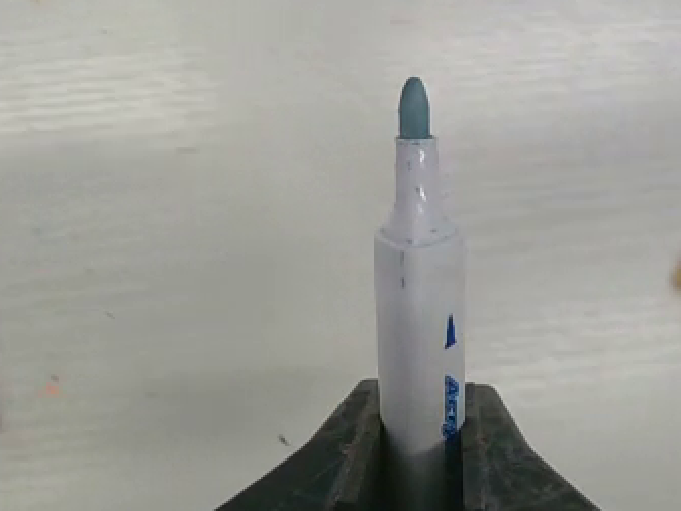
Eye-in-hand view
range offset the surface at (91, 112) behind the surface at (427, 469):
86 millimetres
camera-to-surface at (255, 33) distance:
203 millimetres
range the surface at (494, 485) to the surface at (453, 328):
30 millimetres
